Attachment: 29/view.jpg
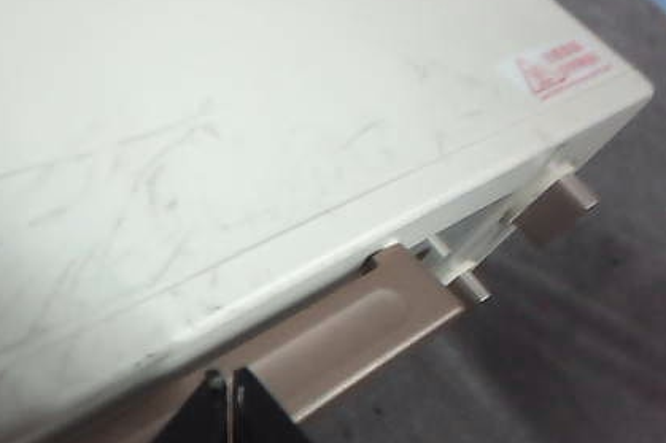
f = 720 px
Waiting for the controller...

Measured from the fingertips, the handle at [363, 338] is 7.0 cm away.
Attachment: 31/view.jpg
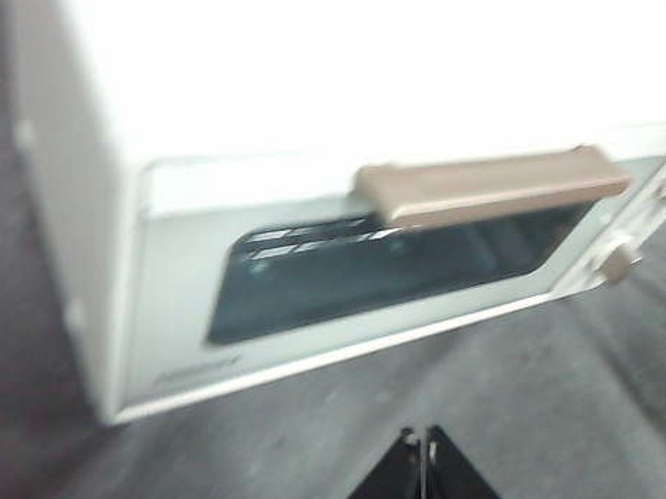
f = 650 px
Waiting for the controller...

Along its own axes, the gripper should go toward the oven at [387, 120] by 1.5 cm left and 4.7 cm up.
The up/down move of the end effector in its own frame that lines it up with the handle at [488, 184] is 2.1 cm up.
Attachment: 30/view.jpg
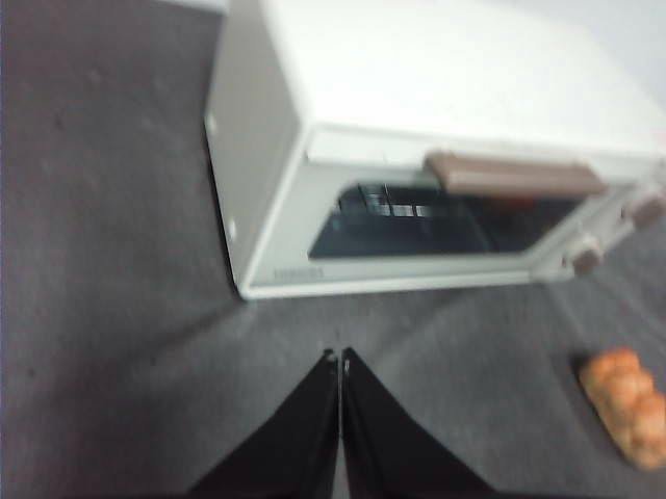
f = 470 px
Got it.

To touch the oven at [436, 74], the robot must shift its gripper 5.9 cm right, 7.0 cm up and 21.4 cm forward.
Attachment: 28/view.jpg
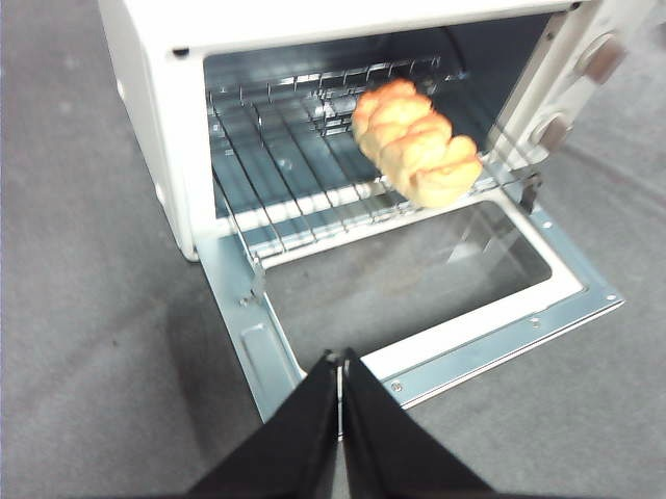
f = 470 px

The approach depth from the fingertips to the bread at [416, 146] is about 23.0 cm.
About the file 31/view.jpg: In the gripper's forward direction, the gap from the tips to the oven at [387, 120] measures 14.0 cm.
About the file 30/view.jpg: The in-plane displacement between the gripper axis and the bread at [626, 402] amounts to 25.0 cm right and 20.1 cm down.
